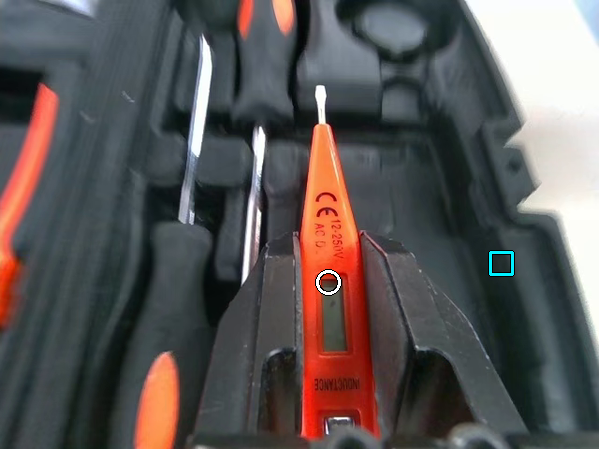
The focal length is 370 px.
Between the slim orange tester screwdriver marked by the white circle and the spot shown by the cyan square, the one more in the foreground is the slim orange tester screwdriver marked by the white circle.
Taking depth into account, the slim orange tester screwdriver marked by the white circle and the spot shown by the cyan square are 6.9 centimeters apart.
